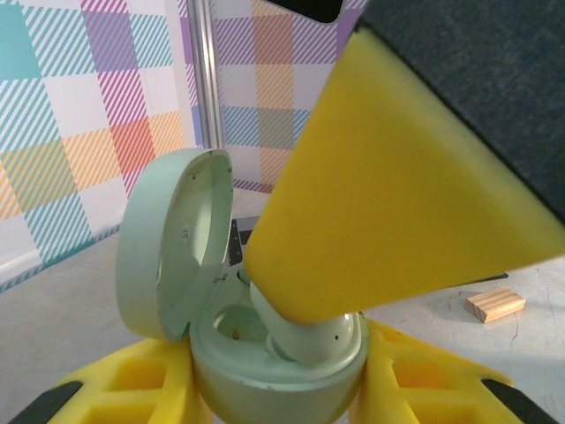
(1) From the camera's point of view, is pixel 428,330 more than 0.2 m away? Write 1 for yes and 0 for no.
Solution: 1
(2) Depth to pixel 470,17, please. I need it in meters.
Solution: around 0.036 m
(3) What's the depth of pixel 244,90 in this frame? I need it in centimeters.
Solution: around 75.9 cm
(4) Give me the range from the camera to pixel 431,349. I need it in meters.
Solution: around 0.072 m
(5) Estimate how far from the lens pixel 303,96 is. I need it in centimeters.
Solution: around 70.2 cm
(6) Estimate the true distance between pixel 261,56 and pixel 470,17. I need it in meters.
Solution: around 0.738 m
